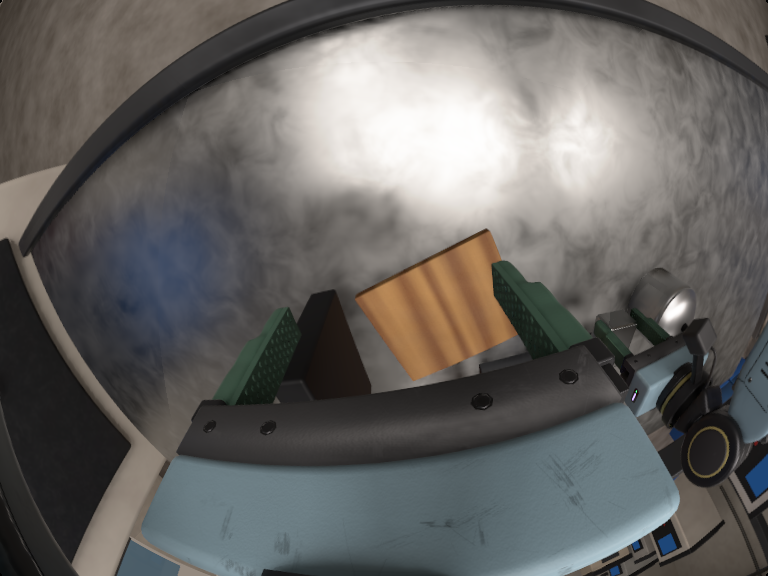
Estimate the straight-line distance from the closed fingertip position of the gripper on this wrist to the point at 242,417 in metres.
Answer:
0.100

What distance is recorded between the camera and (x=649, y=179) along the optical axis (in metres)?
0.270

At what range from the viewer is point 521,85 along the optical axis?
9.47 inches

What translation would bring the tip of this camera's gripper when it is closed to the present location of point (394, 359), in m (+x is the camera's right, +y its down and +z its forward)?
(0.012, 0.096, 0.255)

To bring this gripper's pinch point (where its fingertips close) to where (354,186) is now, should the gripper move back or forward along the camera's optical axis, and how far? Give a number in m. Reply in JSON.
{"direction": "forward", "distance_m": 0.149}

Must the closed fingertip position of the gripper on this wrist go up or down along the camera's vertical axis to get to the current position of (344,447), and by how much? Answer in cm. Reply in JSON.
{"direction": "down", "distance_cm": 2.6}

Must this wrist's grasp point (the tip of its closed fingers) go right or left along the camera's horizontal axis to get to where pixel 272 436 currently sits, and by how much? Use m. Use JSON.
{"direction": "left", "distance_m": 0.030}

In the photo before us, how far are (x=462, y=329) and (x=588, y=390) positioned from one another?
0.326 m

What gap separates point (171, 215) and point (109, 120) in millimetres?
183

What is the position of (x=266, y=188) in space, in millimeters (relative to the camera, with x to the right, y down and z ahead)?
(-136, -115, 302)

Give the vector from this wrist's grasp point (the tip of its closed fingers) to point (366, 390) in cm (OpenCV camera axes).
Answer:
(-2.3, 10.9, 15.9)

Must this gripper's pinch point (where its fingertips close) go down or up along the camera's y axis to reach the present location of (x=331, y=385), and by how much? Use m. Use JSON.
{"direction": "down", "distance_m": 0.069}

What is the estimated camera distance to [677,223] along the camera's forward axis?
0.293 m

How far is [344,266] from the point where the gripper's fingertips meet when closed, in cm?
20.1

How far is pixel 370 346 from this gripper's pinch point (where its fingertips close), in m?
0.257

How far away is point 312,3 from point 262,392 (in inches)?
13.33

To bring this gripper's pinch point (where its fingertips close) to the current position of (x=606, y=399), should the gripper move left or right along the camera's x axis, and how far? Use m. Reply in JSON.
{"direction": "right", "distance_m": 0.042}

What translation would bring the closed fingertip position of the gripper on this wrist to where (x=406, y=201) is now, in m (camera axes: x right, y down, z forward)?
(0.022, -0.103, 0.156)

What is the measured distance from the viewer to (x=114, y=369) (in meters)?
0.470

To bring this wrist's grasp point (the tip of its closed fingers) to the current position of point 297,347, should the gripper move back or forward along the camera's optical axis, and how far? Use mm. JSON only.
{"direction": "forward", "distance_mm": 51}
